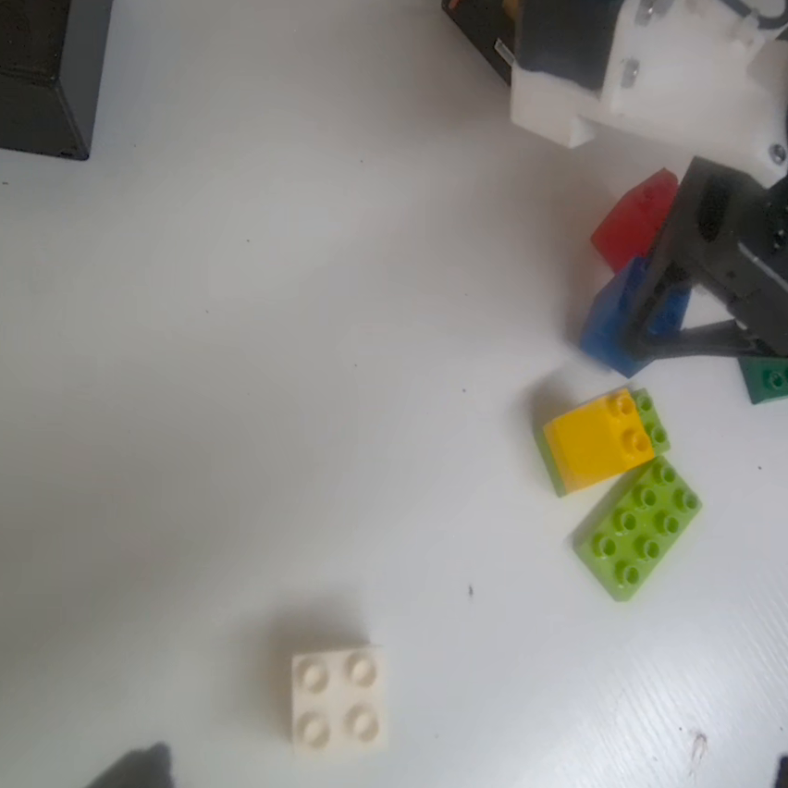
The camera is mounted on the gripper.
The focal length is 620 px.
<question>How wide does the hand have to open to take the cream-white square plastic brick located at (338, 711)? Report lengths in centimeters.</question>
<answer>About 2.9 centimetres.</answer>
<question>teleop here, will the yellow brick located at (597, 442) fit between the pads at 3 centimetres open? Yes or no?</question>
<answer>No.</answer>
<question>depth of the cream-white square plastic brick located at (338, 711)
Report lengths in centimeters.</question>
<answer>About 20.3 centimetres.</answer>
